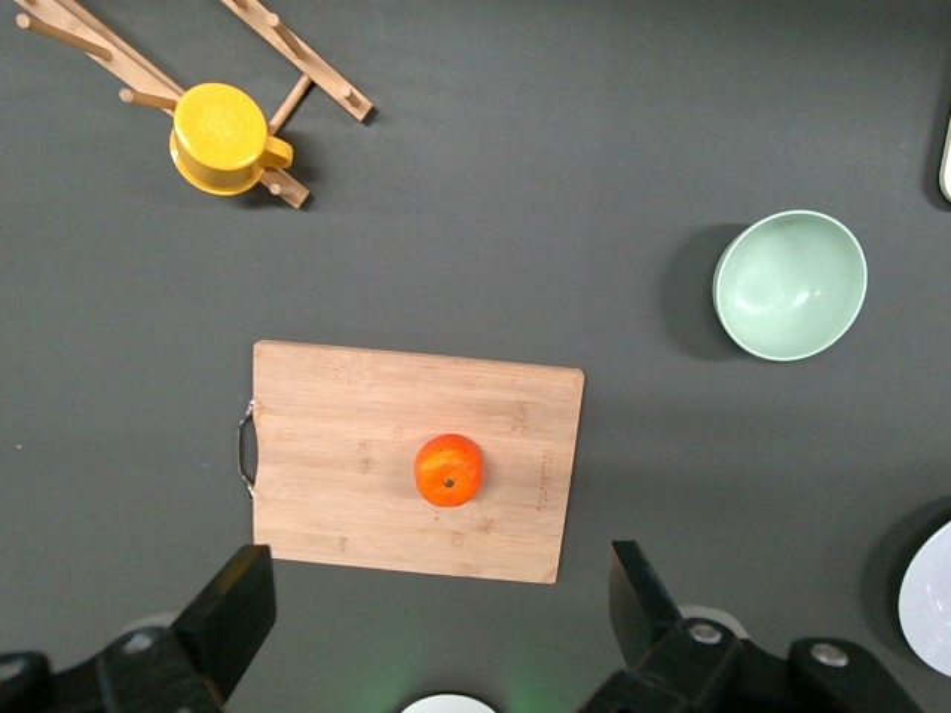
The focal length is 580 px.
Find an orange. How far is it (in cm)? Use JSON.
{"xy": [448, 467], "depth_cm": 54.0}
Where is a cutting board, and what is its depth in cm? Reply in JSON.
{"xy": [345, 416], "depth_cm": 58.7}
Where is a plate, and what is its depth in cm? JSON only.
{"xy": [926, 585], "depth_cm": 60.4}
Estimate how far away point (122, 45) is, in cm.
49.0
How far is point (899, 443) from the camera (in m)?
0.599
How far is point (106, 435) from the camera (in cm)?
60.5
